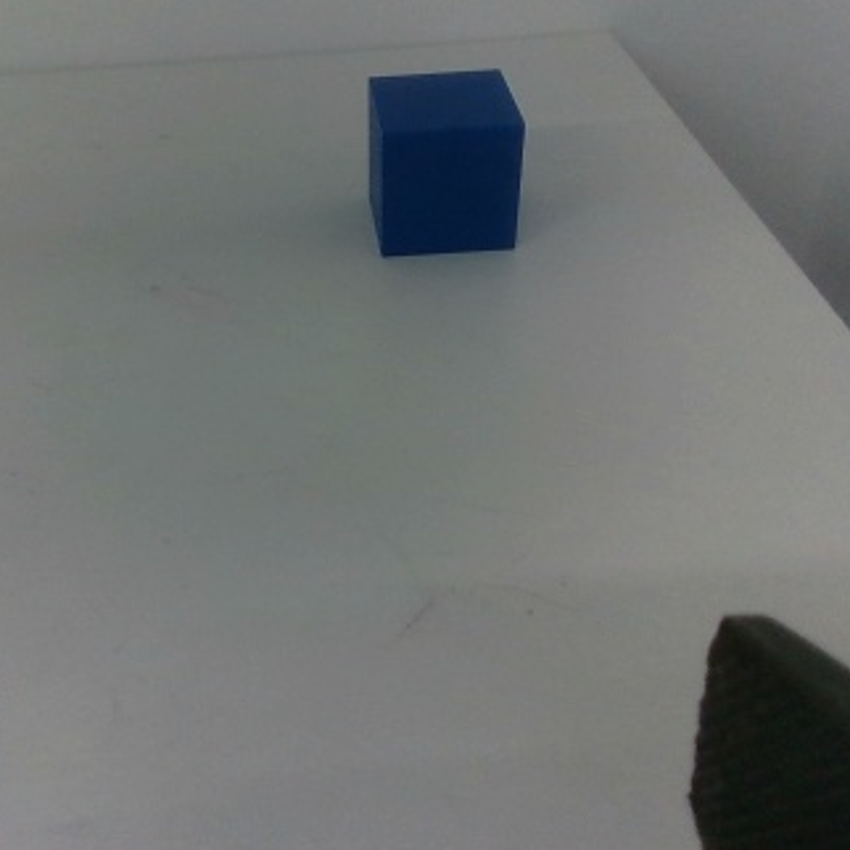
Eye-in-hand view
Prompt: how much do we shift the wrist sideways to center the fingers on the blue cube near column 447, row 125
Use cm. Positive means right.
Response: 5.3

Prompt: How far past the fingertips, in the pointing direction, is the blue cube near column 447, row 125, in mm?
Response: 327

